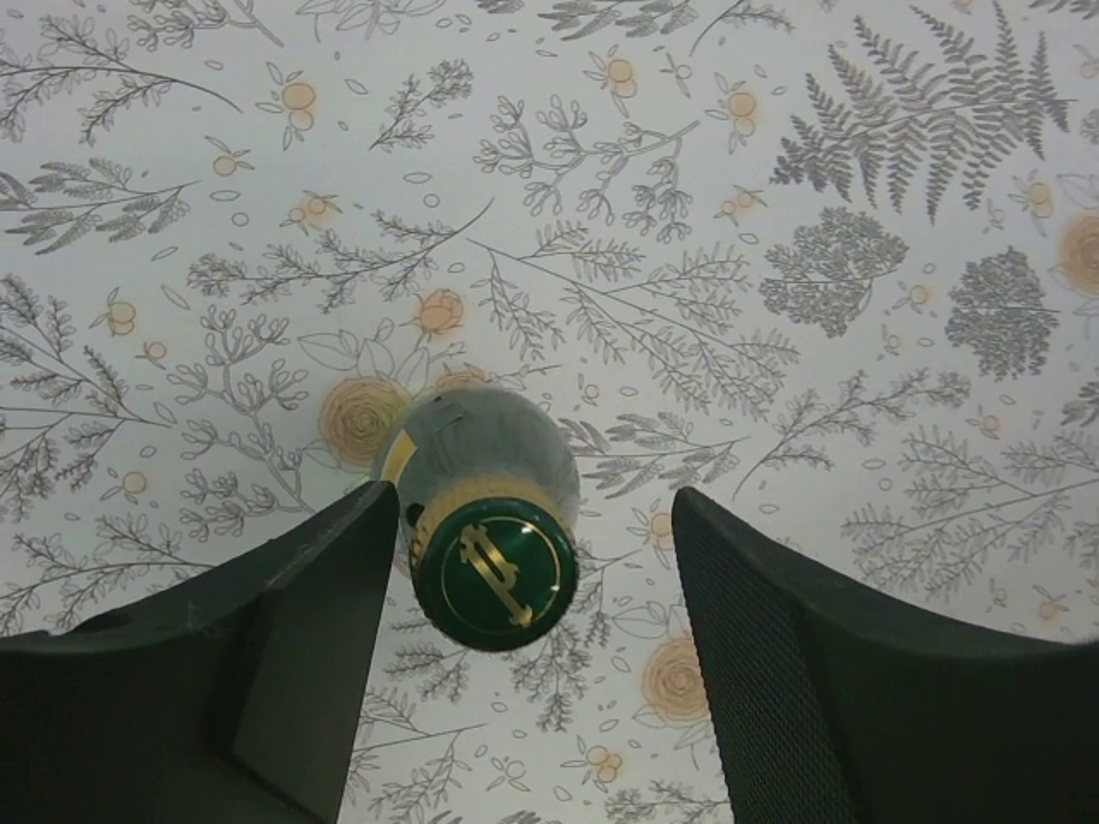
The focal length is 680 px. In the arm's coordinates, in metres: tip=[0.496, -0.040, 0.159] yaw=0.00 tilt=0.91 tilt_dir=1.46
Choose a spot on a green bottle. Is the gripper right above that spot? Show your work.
Green bottle: at (486, 527)
Going straight down, the gripper lands at: (529, 499)
Gap right in the image ~ -0.013 m
Gap up in the image ~ 0.000 m
Image right, in the arm's axes = (cos(yaw), sin(yaw)) = (cos(0.00), sin(0.00)) = (1.000, 0.000)
Image up, in the arm's axes = (-sin(yaw), cos(yaw)) = (0.000, 1.000)
Move = gap right * image right + gap up * image up = -0.013 * (1.000, 0.000) + 0.000 * (0.000, 1.000) = (-0.013, 0.000) m
Goal = tip + move = (0.496, -0.040) + (-0.013, 0.000) = (0.483, -0.040) m
Length of the move = sqrt((-0.013)**2 + 0.000**2) = 0.013 m
Lined up (within 0.02 m)? 0.013 < 0.02, so yes
